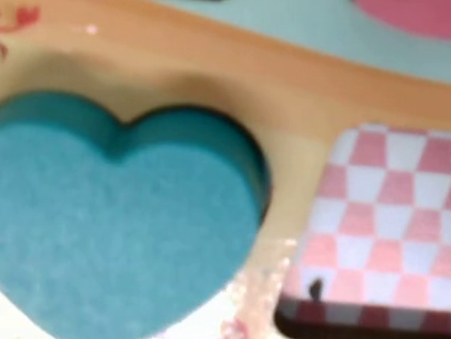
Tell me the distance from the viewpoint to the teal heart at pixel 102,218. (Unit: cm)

10.8 cm.

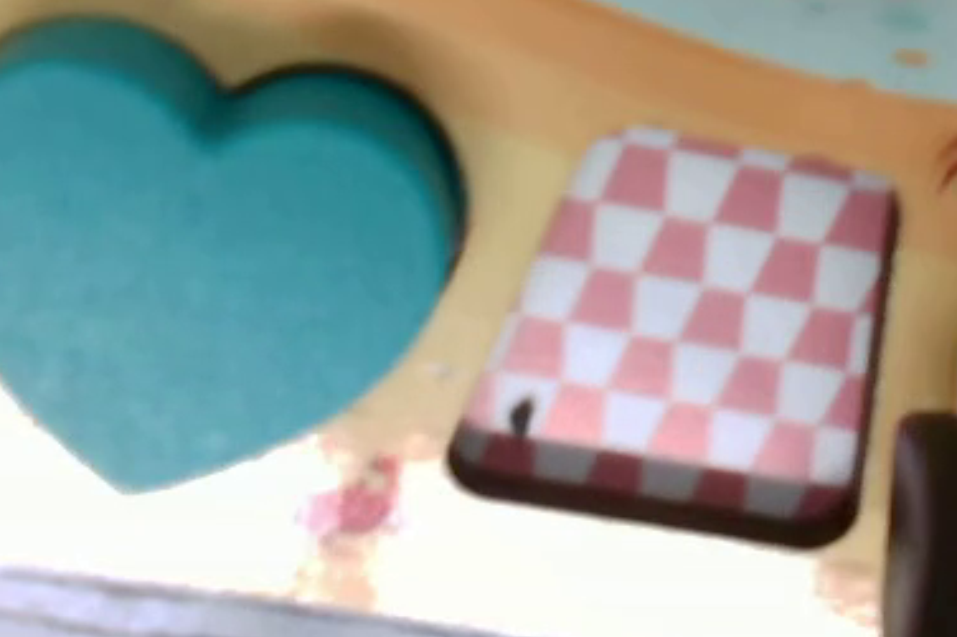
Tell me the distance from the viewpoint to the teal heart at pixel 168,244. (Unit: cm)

10.8 cm.

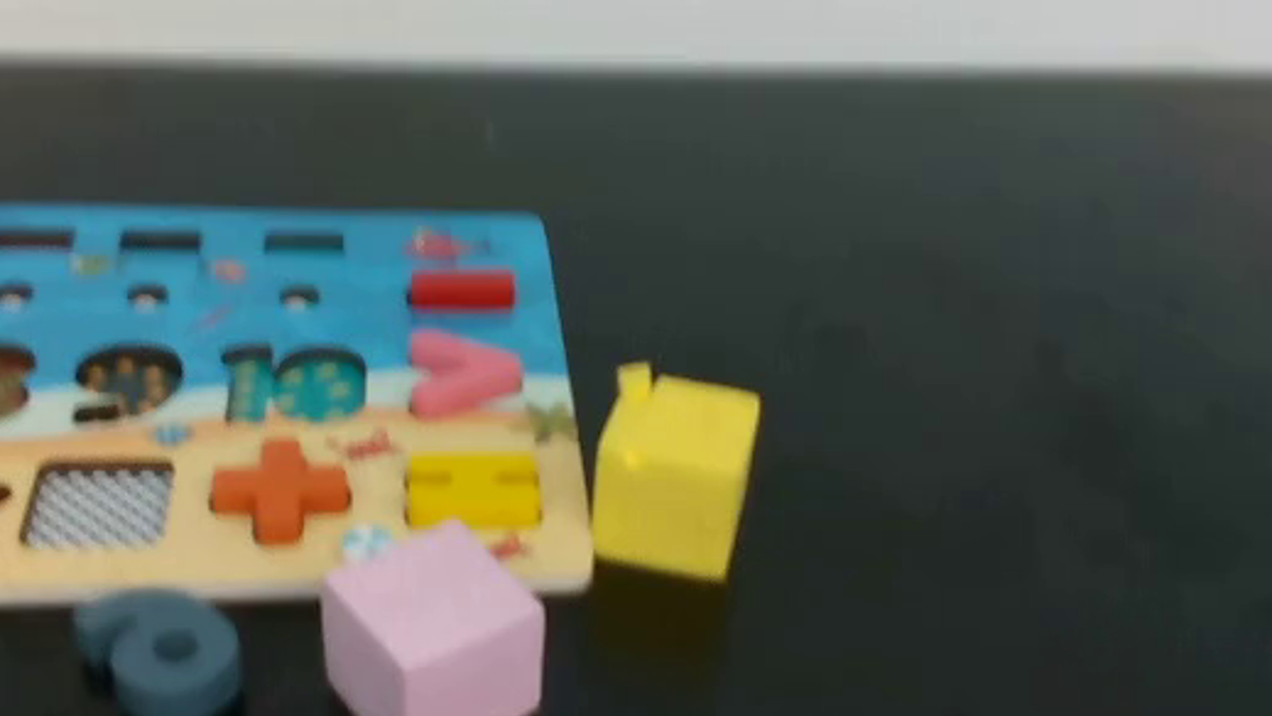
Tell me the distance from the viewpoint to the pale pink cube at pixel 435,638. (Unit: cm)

27.0 cm.

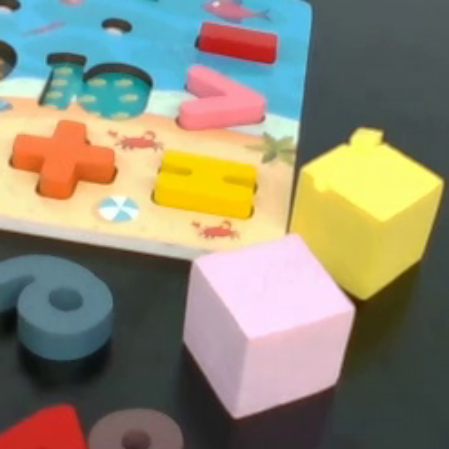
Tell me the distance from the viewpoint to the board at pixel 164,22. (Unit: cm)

41.2 cm.

